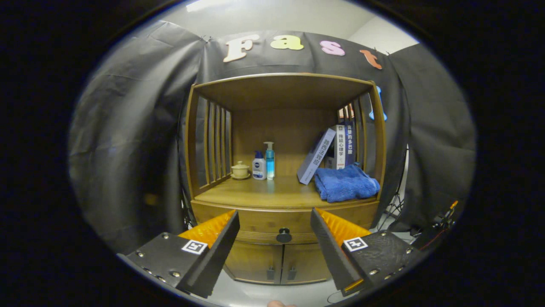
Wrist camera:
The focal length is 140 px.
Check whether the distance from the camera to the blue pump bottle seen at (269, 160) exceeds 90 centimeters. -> No.
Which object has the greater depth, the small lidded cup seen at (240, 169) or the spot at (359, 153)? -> The small lidded cup seen at (240, 169).
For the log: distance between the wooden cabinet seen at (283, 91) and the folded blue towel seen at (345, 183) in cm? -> 40.1 centimeters.
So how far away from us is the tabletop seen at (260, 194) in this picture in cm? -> 43.2 centimeters.
